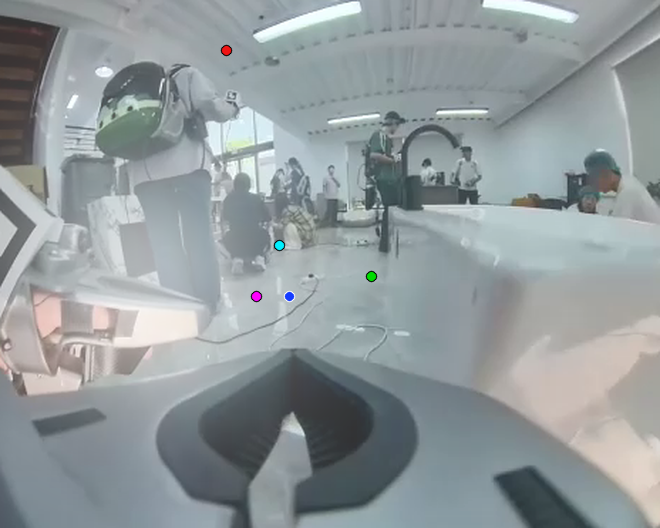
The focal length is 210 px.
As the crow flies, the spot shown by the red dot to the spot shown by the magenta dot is 327 centimetres.
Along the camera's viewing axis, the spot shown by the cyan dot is 314 centimetres out.
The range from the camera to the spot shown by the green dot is 178 centimetres.
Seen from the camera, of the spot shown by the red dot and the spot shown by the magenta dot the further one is the spot shown by the red dot.
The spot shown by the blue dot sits 141 centimetres from the camera.
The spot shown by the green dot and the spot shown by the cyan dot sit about 179 centimetres from each other.
